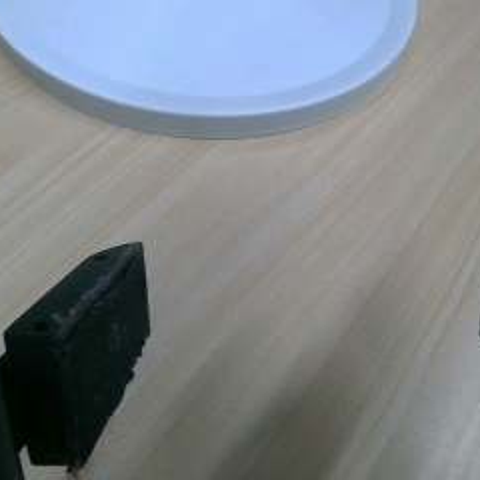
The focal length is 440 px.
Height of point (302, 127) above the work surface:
0.0 centimetres
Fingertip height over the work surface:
3.5 centimetres
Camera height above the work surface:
13.6 centimetres
